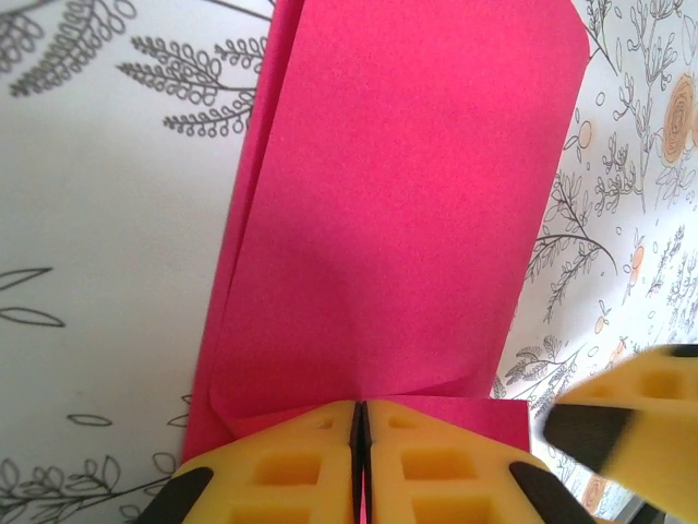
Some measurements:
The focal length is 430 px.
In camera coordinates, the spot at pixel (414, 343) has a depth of 0.10 metres.
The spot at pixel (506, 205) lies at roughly 0.11 metres from the camera.
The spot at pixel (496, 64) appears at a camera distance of 0.10 metres.
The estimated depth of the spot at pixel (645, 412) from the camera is 0.10 metres.
